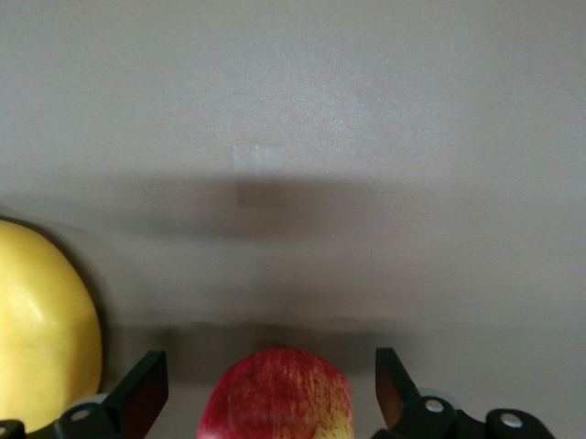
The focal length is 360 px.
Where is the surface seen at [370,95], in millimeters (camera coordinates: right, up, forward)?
(34, 58, 162)

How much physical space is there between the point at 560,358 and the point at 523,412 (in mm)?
125

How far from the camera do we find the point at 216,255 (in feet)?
0.57

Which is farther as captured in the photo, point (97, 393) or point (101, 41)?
point (97, 393)

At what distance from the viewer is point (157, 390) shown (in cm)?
14.1

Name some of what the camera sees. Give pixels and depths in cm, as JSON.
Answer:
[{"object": "apple", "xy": [280, 398], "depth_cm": 14.7}, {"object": "banana", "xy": [40, 343], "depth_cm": 14.8}]

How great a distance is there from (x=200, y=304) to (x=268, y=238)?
49 mm

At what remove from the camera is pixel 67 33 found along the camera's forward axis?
0.15 metres

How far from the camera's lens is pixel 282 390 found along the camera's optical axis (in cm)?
15.0

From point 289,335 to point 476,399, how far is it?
0.11 metres

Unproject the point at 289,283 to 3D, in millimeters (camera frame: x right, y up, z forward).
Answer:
(-3, -30, 178)

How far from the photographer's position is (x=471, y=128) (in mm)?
165

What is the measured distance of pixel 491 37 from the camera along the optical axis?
15.8 centimetres

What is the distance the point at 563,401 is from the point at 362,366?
116 mm

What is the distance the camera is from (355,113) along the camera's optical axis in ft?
0.54

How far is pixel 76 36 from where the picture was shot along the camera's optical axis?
15.4cm
